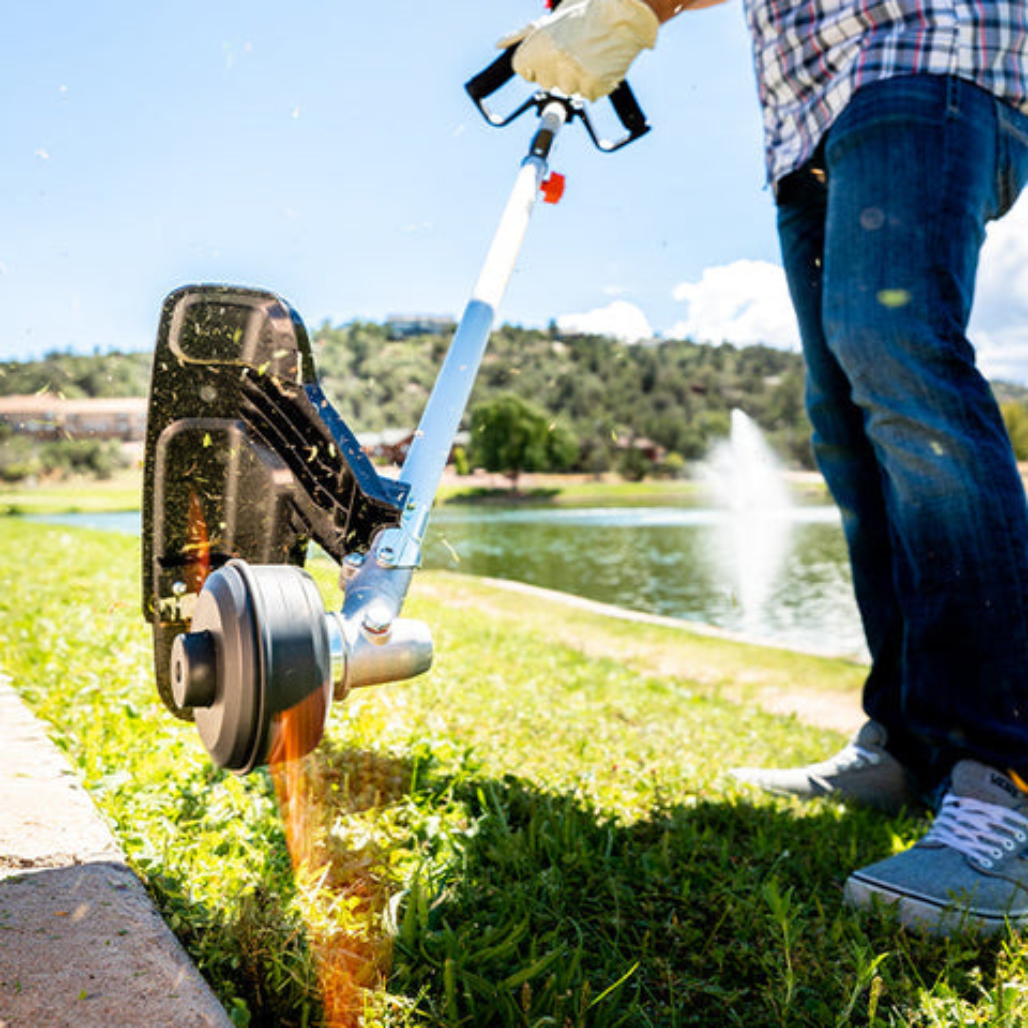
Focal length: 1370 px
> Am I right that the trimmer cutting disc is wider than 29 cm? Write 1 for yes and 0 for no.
0
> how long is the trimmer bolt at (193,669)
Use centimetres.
approx. 4.2 cm
